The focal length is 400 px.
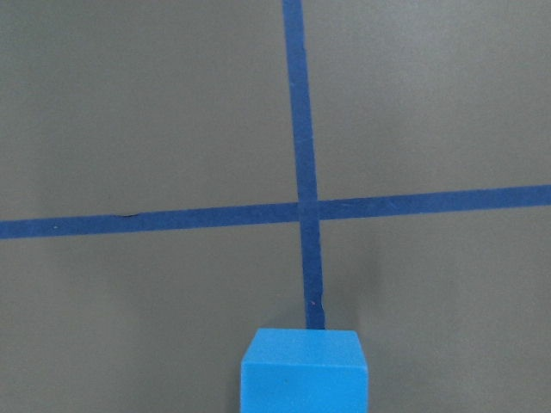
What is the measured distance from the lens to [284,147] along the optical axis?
8.10 inches

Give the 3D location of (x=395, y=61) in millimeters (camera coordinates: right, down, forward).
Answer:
(61, -73, 201)

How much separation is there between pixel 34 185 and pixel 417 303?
21.3 cm

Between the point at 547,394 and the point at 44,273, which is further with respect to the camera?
the point at 44,273

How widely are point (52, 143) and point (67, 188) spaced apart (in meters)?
0.026

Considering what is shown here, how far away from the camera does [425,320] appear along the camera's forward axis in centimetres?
19.8

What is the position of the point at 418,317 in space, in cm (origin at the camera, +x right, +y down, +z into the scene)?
(7.2, 5.6, 19.9)

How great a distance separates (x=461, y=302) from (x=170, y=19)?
0.210 m

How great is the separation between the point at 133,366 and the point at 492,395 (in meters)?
0.184

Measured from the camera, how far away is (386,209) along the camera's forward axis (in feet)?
0.658

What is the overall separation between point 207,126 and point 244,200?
1.70 inches

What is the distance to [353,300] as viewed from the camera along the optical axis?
20.2cm

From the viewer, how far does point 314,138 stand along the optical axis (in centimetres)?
20.4

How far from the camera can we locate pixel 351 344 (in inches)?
6.82

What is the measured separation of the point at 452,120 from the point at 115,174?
0.177m

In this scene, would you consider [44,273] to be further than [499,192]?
Yes

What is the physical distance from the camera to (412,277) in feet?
0.653

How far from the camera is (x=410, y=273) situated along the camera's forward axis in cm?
19.9

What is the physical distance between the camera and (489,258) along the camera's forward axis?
19.6cm

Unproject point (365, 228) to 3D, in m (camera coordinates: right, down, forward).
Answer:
(0.046, 0.012, 0.201)
